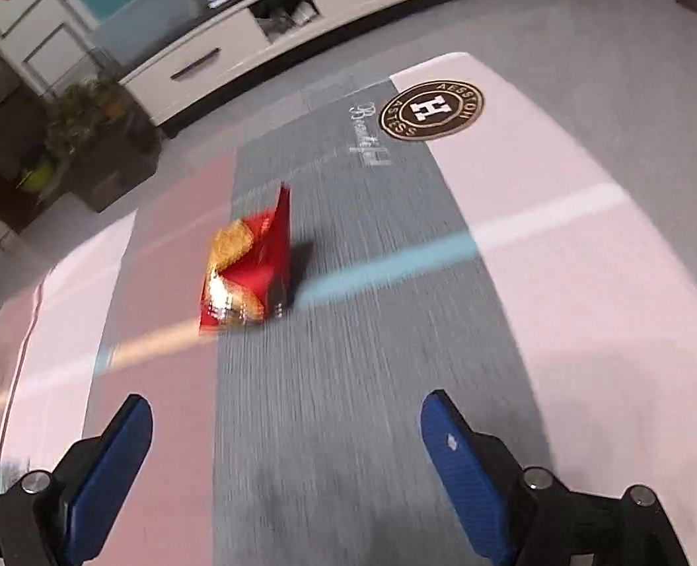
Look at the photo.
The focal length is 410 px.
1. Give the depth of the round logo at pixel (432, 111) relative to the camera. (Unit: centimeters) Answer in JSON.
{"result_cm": 29.6}
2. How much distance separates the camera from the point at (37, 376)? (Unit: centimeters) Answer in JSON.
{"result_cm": 30.6}
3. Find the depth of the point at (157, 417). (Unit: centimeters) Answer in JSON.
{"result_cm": 22.5}
